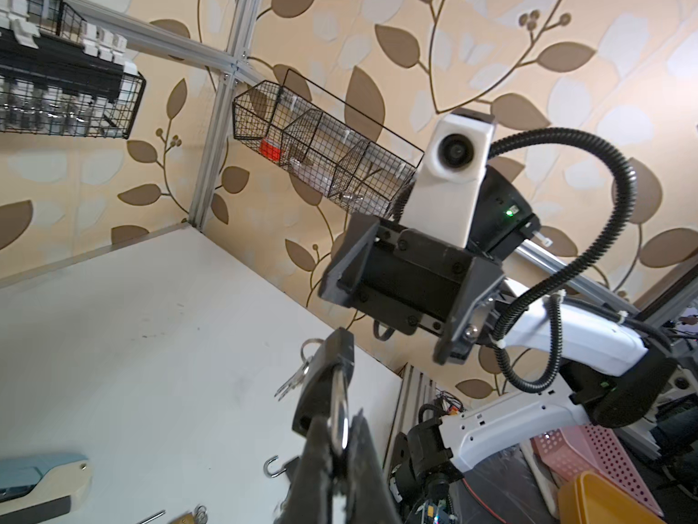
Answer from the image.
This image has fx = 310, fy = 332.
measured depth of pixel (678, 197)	56.0 cm
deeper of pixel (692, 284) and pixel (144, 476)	pixel (692, 284)
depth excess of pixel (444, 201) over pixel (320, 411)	11.1 cm
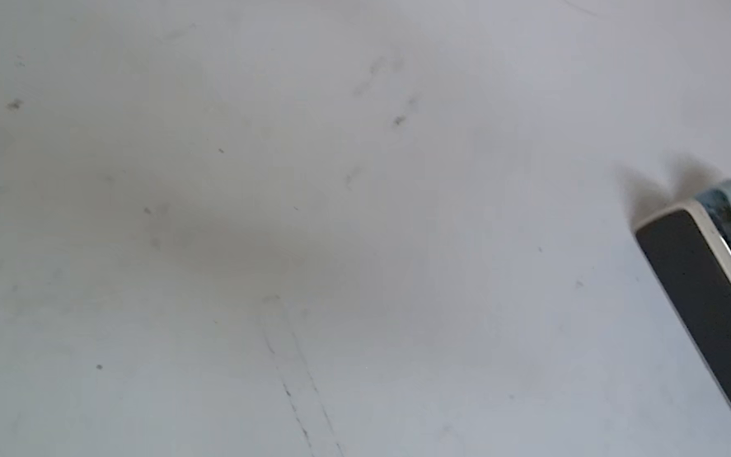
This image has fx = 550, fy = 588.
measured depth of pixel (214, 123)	26.0 cm
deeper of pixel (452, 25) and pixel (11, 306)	pixel (452, 25)
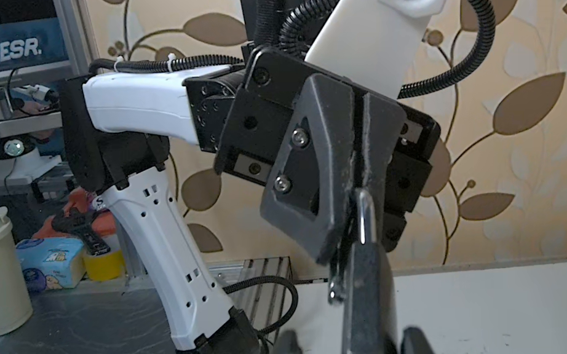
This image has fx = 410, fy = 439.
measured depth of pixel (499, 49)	65.6 cm
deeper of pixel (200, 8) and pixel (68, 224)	pixel (68, 224)
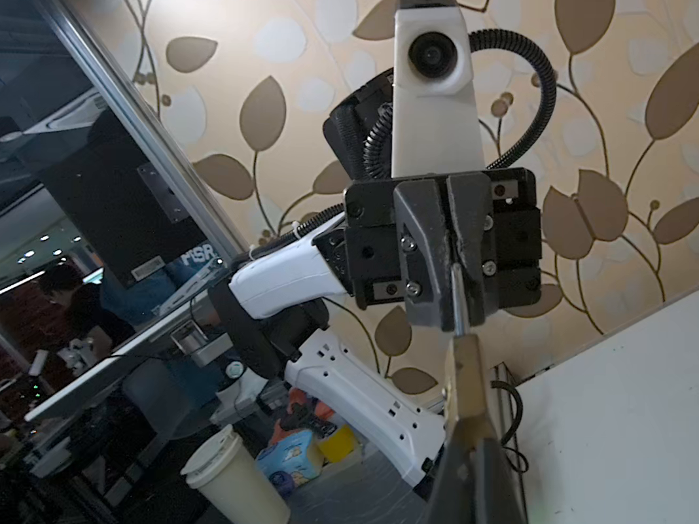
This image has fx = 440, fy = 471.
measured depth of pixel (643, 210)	65.7 cm
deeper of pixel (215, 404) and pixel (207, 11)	pixel (215, 404)
